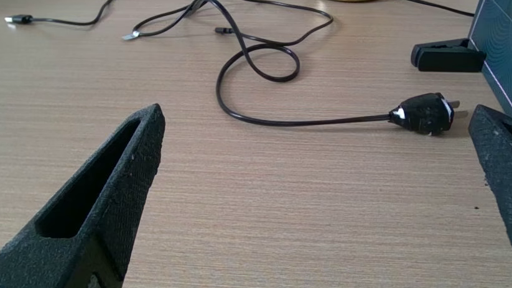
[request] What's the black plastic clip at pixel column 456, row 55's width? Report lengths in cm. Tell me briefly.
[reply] 2.8 centimetres
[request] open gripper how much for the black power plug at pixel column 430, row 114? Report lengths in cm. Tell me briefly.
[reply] Probably around 2.9 centimetres.
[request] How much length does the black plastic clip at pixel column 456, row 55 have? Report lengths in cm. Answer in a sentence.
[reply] I make the black plastic clip at pixel column 456, row 55 about 6.6 centimetres.
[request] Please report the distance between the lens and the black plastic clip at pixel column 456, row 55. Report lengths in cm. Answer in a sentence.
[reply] That's 36.0 centimetres.
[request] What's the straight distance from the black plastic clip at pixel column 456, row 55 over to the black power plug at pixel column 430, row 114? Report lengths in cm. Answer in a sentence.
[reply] I get 10.1 centimetres.
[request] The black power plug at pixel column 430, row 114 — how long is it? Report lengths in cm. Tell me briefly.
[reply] Around 4.8 centimetres long.
